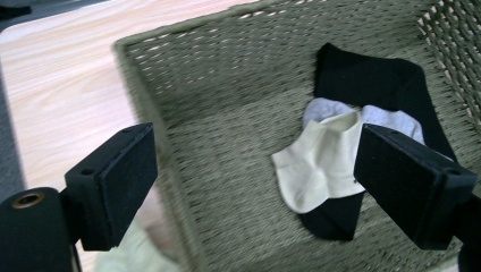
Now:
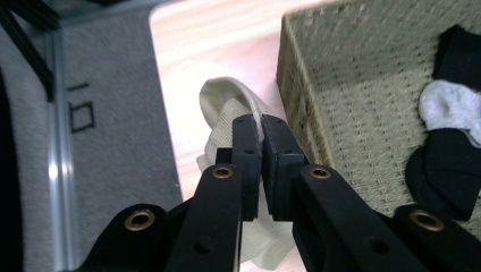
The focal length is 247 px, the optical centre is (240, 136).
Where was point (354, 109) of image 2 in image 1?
[240, 133]
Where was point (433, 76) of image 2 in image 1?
[314, 94]
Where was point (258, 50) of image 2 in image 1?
hidden
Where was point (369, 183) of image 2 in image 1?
[259, 213]
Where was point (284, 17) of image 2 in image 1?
[116, 43]
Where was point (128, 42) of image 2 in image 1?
hidden
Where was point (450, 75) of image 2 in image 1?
[329, 92]
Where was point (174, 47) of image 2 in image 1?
[30, 75]
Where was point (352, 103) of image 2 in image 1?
[237, 127]
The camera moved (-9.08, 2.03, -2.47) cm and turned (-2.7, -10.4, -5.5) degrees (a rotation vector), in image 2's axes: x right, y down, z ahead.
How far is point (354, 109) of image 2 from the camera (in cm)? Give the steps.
Match in image 1: (240, 133)
Lens distortion: small
Corrected for the turn = (240, 133) rotated by (2.7, 10.4, 5.5) degrees = (286, 123)
Disparity in x = 286 - 354 = -68 px
Pixels from centre = 286 - 240 = 46 px
Depth = (focal length * move right - pixels from centre * move ahead) / disparity = (247 * (-9.08) - 46 * (-2.47)) / (-68) = (-2242.76 - (-113.62)) / (-68) = -2129.14 / (-68) = 31.3 cm
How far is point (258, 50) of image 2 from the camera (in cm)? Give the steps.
Match in image 1: hidden, so can't triangulate
Estimated depth ≈ 34.0 cm
